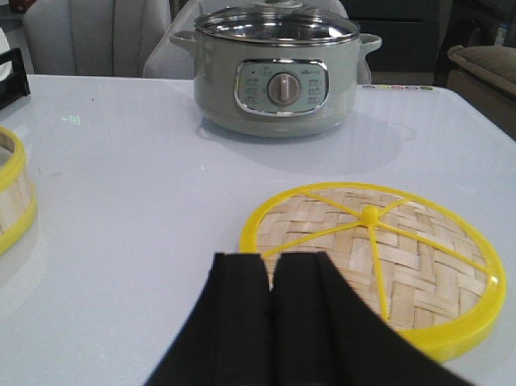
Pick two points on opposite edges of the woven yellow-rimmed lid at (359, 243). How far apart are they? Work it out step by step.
Physical size: about 21.8 cm
Endpoints: (268, 199), (498, 312)
Size in the image = sqrt((498 - 268)^2 + (312 - 199)^2) = 256 px
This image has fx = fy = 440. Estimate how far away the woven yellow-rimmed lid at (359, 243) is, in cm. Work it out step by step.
Distance from the camera = focal length * physical size / size in the image = 440 * 21.8 / 256 = 37.5 cm
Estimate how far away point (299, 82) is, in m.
0.553
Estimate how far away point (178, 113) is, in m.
0.707
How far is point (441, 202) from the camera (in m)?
0.493
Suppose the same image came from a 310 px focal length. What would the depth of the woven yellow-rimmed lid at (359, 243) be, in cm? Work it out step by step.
Distance from the camera = focal length * physical size / size in the image = 310 * 21.8 / 256 = 26.4 cm
